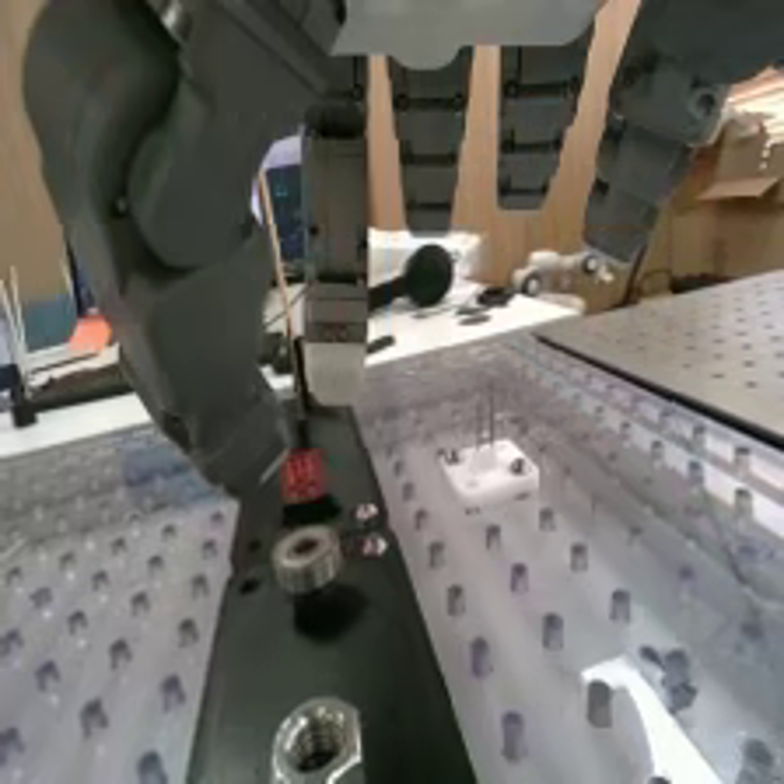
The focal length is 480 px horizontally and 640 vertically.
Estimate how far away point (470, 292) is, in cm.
109.8
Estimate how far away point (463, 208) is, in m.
2.599
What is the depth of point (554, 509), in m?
0.206
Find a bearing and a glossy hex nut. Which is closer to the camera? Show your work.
Bearing: pixel (309, 568), depth: about 15.7 cm
Glossy hex nut: pixel (320, 743), depth: about 10.5 cm
Compare the depths: 10.5 < 15.7
Closer to the camera: glossy hex nut
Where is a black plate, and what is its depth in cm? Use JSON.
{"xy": [393, 684], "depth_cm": 13.4}
